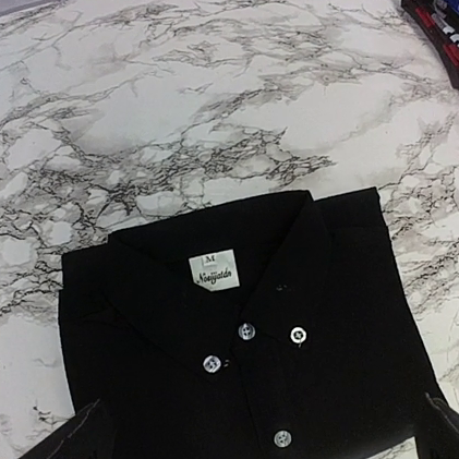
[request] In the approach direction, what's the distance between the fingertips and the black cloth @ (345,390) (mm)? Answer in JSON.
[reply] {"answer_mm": 112}
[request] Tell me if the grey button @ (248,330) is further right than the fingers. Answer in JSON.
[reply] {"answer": false}
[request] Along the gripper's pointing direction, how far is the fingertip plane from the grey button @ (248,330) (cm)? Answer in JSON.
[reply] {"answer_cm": 13.6}
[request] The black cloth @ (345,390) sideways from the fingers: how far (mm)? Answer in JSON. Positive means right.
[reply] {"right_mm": 59}
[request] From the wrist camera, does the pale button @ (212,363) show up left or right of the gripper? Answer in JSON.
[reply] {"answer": "left"}
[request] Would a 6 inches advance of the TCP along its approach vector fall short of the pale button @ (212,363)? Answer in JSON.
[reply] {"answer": false}
